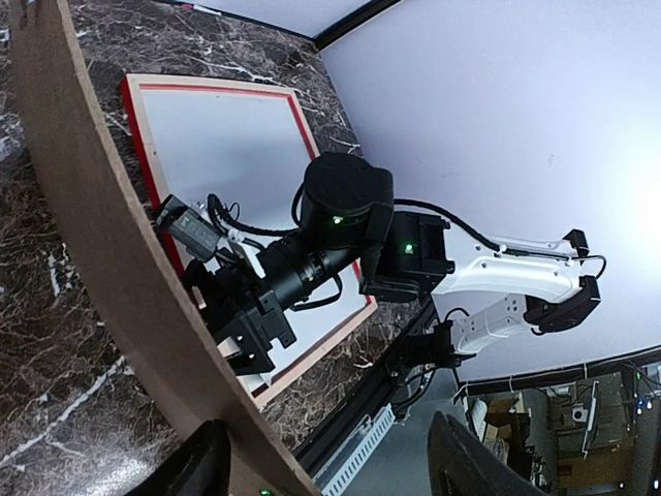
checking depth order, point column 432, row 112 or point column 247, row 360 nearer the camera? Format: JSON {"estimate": "point column 247, row 360"}
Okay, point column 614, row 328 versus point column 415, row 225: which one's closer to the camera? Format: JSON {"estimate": "point column 415, row 225"}
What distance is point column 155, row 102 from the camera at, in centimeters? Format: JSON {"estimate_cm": 39.4}
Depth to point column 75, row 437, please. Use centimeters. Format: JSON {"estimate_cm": 23.7}
